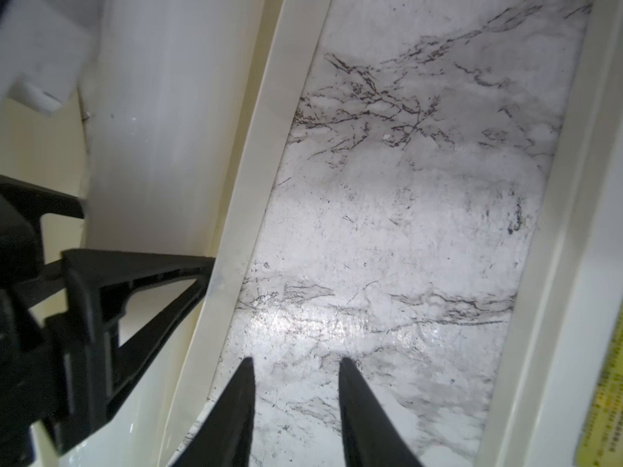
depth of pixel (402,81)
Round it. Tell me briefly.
The distance from the camera to pixel (402,81) is 17 centimetres.
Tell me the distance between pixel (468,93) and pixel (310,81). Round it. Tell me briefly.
The distance separating pixel (468,93) and pixel (310,81) is roughly 10 centimetres.
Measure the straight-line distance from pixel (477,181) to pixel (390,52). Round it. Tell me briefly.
The real-world distance between pixel (477,181) and pixel (390,52) is approximately 9 centimetres.
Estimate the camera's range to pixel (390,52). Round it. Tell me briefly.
Along the camera's viewing axis, pixel (390,52) is 17 centimetres out.
